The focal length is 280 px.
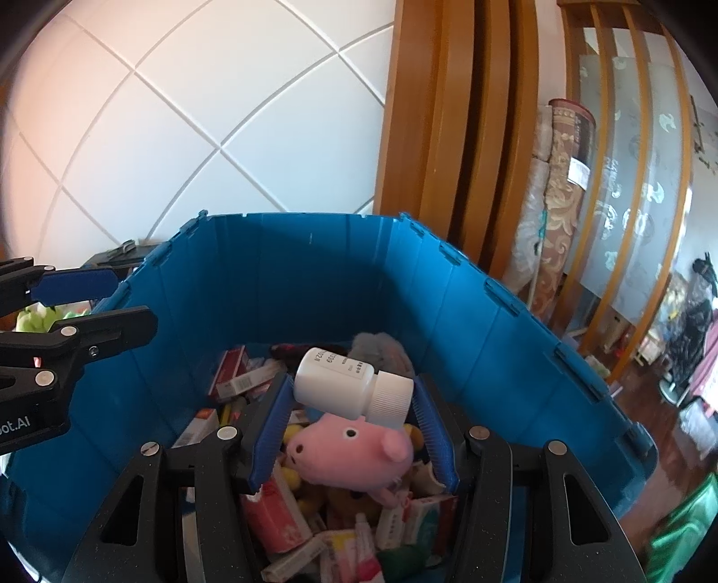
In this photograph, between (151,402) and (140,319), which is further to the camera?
(151,402)

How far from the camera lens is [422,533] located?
22.3 cm

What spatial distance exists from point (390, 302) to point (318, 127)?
513 millimetres

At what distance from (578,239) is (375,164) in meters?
0.927

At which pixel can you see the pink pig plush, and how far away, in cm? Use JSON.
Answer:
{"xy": [350, 453], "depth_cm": 20.1}

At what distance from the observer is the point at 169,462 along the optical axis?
0.061m

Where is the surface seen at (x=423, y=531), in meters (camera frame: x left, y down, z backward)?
(-0.078, 0.251, -0.225)

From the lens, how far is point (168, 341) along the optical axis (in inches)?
10.82

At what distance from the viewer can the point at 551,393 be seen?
0.591 ft

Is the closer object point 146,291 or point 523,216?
point 146,291

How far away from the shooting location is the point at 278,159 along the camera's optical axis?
0.651m

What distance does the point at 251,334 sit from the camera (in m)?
0.590

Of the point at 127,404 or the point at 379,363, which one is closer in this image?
the point at 127,404

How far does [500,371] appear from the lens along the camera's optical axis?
245 mm

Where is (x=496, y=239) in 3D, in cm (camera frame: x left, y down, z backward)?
(-46.1, -21.5, -79.4)

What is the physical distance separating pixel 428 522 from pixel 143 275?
40.9cm

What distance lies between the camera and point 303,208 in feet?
2.439

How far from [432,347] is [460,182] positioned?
1.807ft

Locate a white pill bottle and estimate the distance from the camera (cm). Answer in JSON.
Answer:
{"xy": [352, 388], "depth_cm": 11.2}
